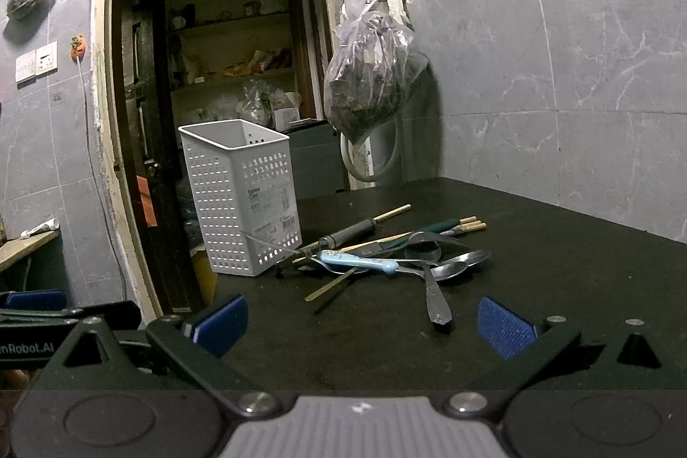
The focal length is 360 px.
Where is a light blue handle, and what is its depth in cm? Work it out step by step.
Location: (329, 257)
Endpoints: (318, 255), (397, 268)
Apparent size = √((397 − 318)² + (268 − 255)²) = 80 px
Real size ≈ 8.2 cm
Depth = focal length × real size / apparent size = 360 × 8.2 / 80 = 36.9 cm
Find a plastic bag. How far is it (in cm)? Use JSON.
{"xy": [375, 66], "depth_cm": 69.6}
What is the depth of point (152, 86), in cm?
145.6
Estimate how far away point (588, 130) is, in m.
0.409
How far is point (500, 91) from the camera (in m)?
0.573
